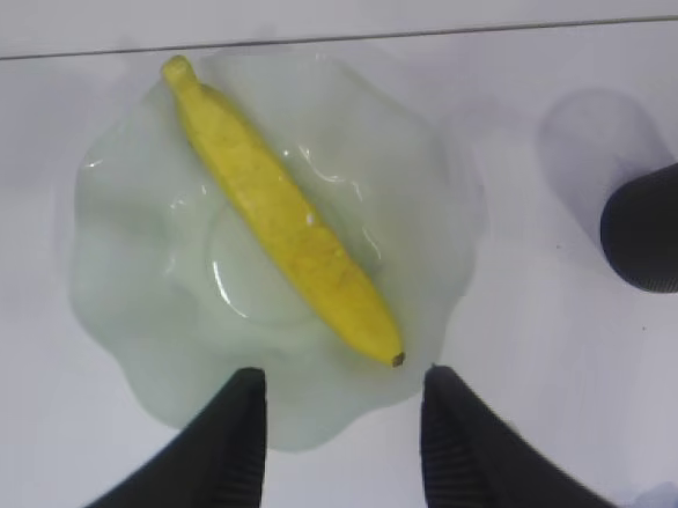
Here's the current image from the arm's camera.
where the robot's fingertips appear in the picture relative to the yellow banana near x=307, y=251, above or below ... below
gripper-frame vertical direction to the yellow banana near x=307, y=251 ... down
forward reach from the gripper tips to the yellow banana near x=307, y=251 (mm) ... 198
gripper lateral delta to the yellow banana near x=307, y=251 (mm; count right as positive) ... -19
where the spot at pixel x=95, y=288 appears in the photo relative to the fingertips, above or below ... above
